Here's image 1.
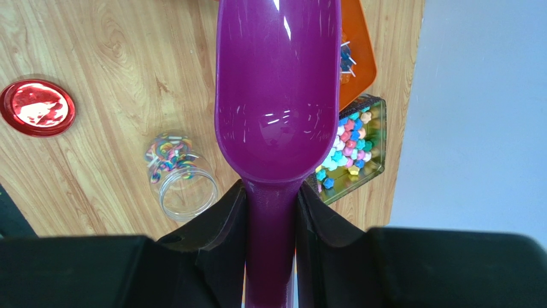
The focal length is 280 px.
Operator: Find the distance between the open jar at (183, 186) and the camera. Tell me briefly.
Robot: Roughly 31.3 centimetres from the viewpoint.
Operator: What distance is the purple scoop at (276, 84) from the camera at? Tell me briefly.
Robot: 11.2 centimetres.
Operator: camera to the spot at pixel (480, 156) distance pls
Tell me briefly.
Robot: Around 51.2 centimetres.
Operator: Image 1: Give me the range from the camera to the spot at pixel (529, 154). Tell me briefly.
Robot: Depth: 44.5 centimetres.
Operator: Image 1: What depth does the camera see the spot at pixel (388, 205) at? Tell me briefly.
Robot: Roughly 75.0 centimetres from the viewpoint.
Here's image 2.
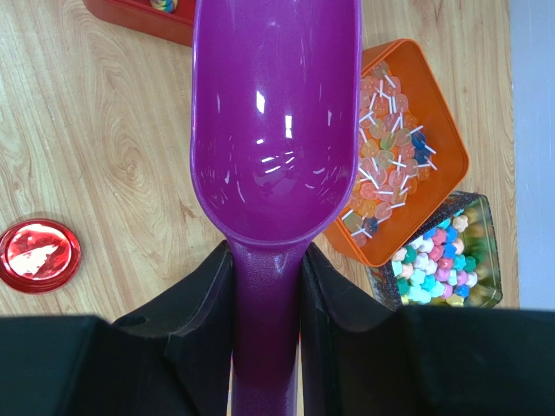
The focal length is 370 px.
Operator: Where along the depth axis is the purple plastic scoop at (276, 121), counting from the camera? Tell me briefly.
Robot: Somewhere near 12.0 centimetres.
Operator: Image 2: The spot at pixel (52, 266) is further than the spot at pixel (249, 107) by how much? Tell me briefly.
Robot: Looks like 19.3 centimetres.
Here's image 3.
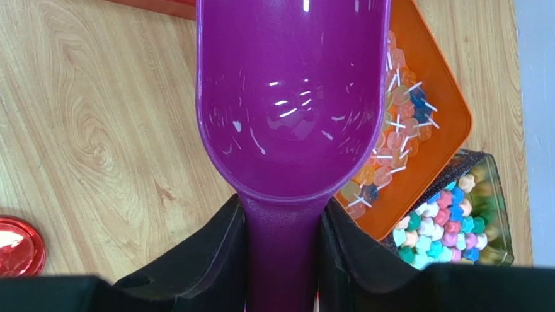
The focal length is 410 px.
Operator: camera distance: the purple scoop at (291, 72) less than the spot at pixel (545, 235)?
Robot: Yes
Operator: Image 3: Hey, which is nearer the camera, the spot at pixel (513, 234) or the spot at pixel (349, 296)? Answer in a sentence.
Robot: The spot at pixel (349, 296) is nearer.
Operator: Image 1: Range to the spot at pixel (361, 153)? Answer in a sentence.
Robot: It's 58.0 centimetres away.
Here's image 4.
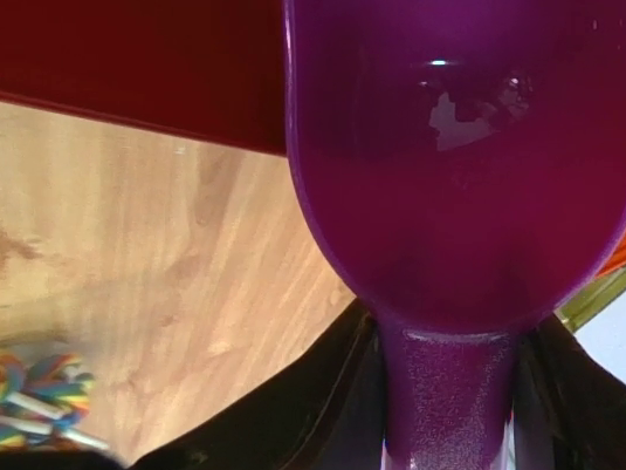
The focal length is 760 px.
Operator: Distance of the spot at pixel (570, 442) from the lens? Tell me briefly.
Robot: 8.4 centimetres or so.
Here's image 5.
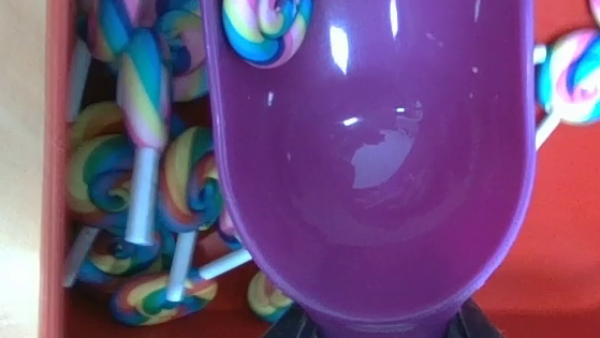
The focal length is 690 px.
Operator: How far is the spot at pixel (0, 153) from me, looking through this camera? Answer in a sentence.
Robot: It's roughly 16.0 centimetres from the lens.
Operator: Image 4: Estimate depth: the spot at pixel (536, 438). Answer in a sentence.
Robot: The camera is 10.1 centimetres from the spot at pixel (536, 438).
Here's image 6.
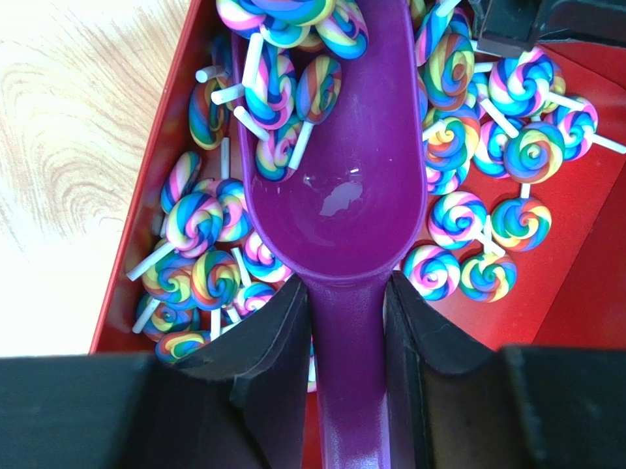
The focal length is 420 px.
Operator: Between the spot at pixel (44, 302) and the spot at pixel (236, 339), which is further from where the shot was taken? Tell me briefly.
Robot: Farther: the spot at pixel (44, 302)
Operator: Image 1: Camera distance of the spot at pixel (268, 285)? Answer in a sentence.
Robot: The camera is 12.4 centimetres from the spot at pixel (268, 285).
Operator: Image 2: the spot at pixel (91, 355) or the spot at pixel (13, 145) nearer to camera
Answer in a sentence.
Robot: The nearer one is the spot at pixel (91, 355).
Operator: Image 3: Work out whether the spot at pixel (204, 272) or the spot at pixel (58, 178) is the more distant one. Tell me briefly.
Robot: Farther: the spot at pixel (58, 178)
